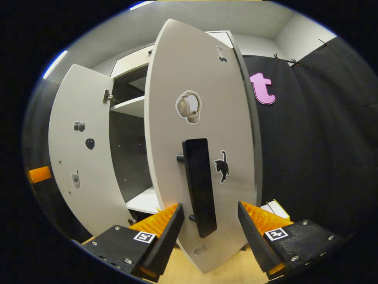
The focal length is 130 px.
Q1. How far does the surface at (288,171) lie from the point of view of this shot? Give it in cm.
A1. 52.8 centimetres.

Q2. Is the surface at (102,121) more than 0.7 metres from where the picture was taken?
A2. No.

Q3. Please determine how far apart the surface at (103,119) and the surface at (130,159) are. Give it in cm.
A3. 24.9 centimetres.

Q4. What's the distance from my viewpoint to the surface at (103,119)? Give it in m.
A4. 0.403 metres.

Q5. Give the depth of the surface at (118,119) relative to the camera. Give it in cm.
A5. 49.9 centimetres.

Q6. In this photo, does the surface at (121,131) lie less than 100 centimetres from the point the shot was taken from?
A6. Yes.

